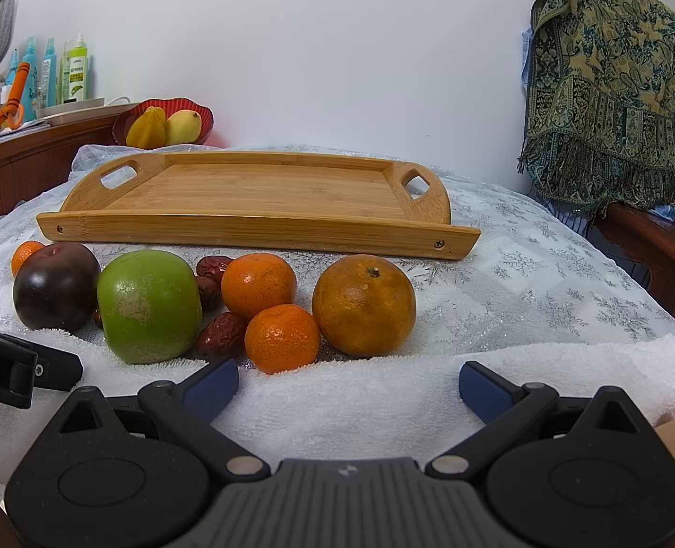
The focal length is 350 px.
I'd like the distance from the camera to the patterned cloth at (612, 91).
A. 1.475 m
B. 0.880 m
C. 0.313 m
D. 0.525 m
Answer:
D
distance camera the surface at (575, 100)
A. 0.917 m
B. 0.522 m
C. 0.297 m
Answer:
B
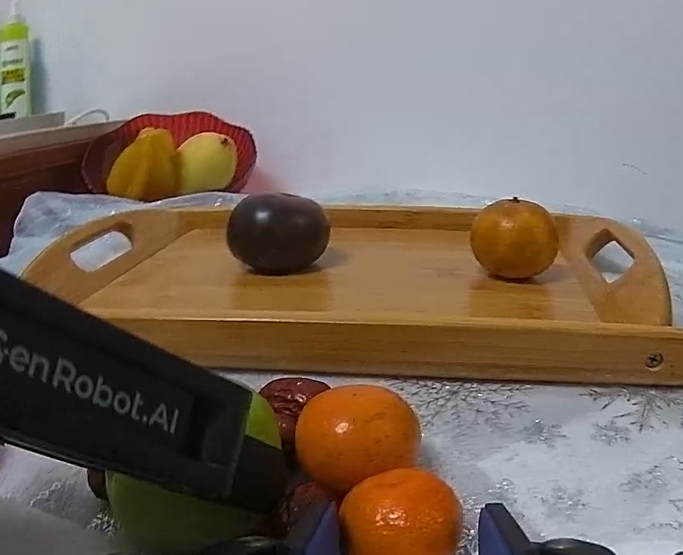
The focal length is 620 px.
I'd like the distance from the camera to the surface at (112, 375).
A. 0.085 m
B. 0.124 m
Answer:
A
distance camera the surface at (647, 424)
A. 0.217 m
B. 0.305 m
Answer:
A
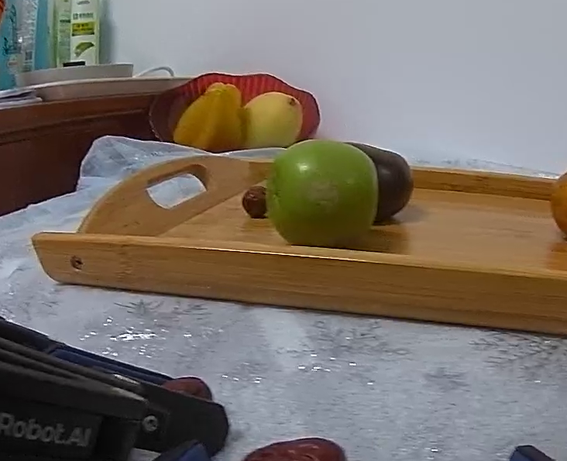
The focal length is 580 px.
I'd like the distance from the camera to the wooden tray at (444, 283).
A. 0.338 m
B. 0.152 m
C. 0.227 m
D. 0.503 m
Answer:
C
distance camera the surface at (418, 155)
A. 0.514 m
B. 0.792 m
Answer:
B
